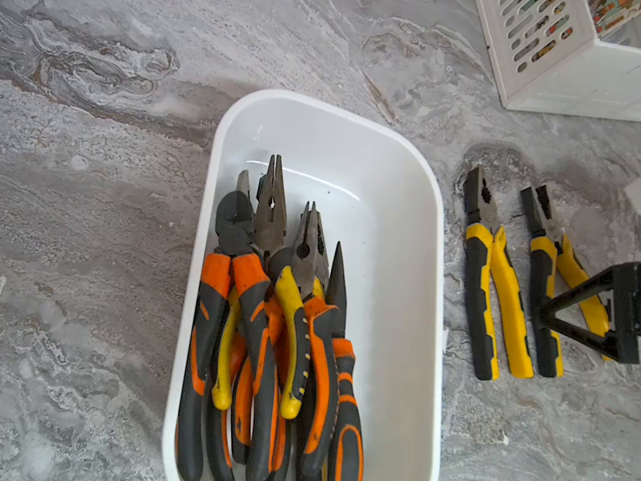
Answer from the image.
[INFO] farther from viewpoint point 572,417 vs the white storage box at 410,339: Point 572,417
[INFO] nearer item, point 82,426 vs point 543,451: Point 82,426
[INFO] point 16,261 depth from viewpoint: 22 centimetres
[INFO] point 2,74 distance from viewpoint: 25 centimetres
[INFO] nearest to cam (point 248,378|point 275,3): Point 248,378
